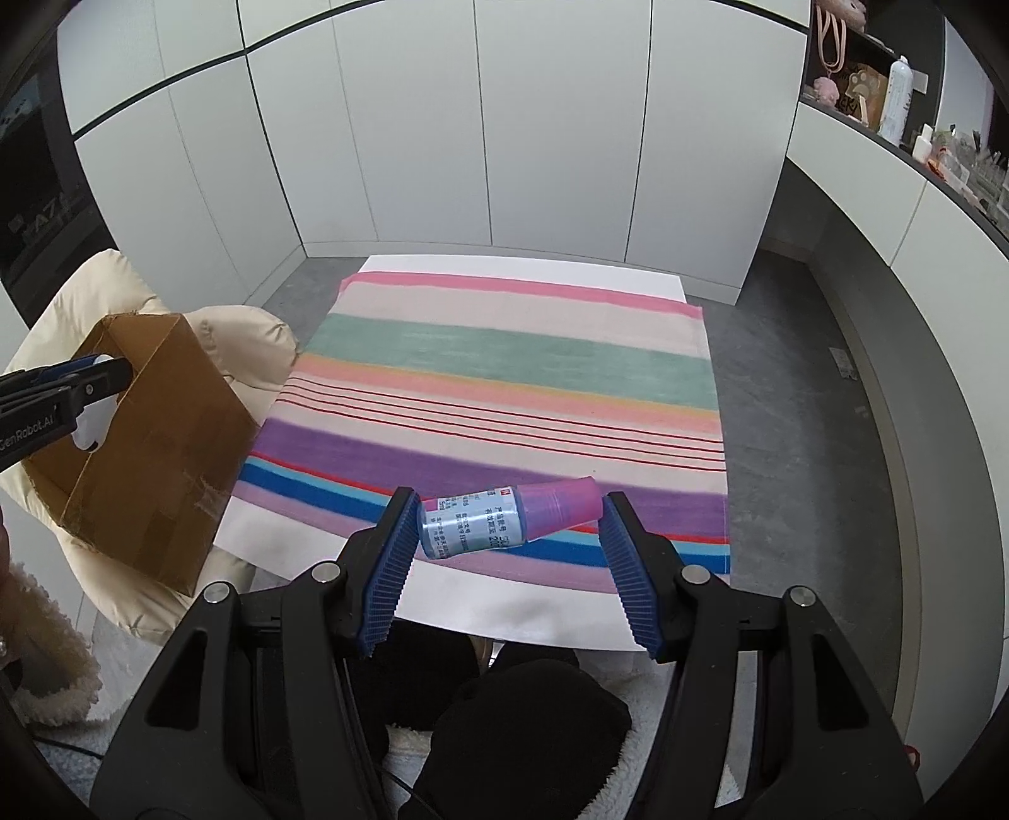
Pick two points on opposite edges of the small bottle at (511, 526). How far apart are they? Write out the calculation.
Physical size: about 1.9 cm
Opposite edges: (505, 486), (515, 548)
Apparent size = sqrt((515 - 505)^2 + (548 - 486)^2) = 63 px
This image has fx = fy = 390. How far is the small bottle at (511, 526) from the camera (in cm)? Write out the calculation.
Depth = focal length * physical size / apparent size = 390 * 1.9 / 63 = 11.8 cm
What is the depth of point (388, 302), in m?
0.558
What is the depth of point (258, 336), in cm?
47.1
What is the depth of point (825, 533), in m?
0.704
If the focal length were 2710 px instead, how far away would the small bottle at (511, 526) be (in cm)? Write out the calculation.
Depth = focal length * physical size / apparent size = 2710 * 1.9 / 63 = 81.7 cm
